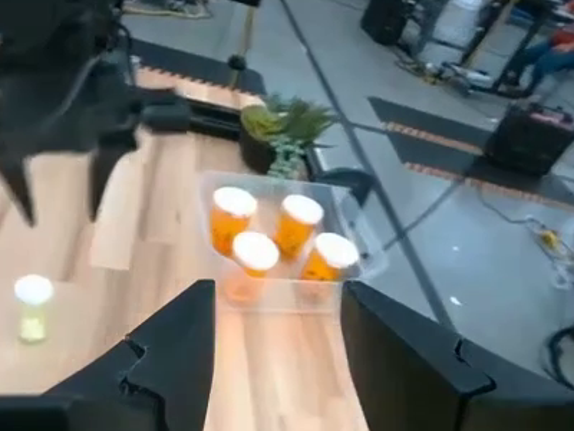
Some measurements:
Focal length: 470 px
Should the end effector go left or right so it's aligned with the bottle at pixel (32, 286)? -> Left
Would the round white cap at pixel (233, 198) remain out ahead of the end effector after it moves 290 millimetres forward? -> Yes
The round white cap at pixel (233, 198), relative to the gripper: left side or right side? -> Left
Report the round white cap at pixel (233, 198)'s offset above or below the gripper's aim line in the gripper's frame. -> Down: 102 millimetres
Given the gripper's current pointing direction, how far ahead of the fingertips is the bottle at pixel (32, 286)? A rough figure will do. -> 225 millimetres
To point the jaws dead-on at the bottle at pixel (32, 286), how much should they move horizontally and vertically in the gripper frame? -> Left: 174 millimetres and down: 122 millimetres
